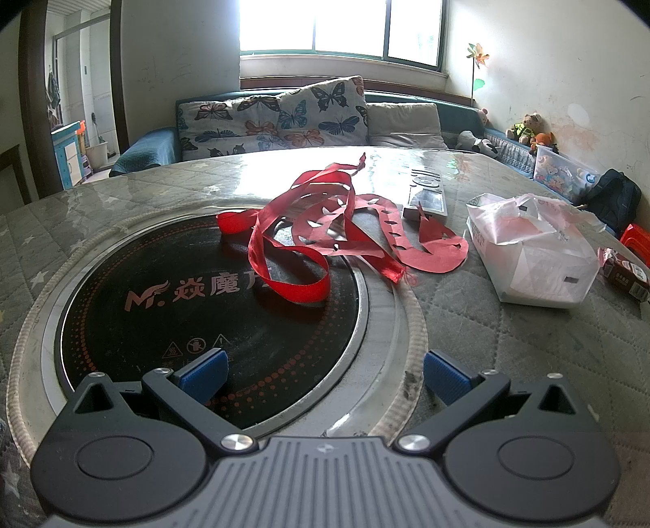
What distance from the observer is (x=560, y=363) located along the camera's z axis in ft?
0.487

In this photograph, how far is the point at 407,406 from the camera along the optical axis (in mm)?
133

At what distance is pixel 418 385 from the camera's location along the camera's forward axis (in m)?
0.142

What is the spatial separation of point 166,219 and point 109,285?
4.16 inches

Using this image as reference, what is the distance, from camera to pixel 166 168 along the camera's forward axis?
0.411 meters

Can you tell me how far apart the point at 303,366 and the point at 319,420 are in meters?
0.033

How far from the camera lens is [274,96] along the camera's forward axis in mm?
1475

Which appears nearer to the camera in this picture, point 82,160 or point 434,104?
point 434,104

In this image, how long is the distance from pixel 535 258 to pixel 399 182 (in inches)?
9.02

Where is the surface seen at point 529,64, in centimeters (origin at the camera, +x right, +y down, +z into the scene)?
(149.7, -159.0, 138.7)

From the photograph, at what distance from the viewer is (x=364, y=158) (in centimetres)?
41.9

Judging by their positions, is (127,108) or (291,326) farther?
(127,108)

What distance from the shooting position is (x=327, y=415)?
133 millimetres

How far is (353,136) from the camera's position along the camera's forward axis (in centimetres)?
168.6

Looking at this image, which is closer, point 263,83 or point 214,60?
point 214,60

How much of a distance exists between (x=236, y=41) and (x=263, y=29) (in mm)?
840

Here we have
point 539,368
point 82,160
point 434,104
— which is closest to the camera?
point 539,368

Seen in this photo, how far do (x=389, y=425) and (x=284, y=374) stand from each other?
0.195 ft

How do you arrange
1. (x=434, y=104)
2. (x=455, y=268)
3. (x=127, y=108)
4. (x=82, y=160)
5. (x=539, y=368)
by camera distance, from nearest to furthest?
(x=539, y=368)
(x=455, y=268)
(x=127, y=108)
(x=434, y=104)
(x=82, y=160)

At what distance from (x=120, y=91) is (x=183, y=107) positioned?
522 mm

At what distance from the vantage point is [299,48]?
204.6 cm

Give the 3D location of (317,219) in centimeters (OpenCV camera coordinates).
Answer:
(-0.7, -5.6, 26.6)

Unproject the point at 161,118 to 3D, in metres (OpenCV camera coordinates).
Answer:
(-1.013, -1.014, 1.481)
